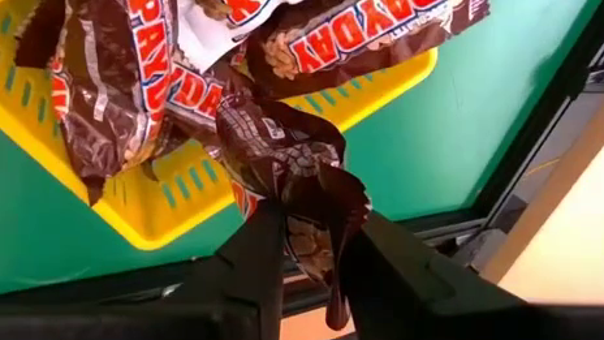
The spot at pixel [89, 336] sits 0.034 metres from the camera.
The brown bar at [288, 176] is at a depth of 0.101 metres.
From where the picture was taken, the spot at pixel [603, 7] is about 0.338 metres away.
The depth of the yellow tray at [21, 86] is 0.122 metres.
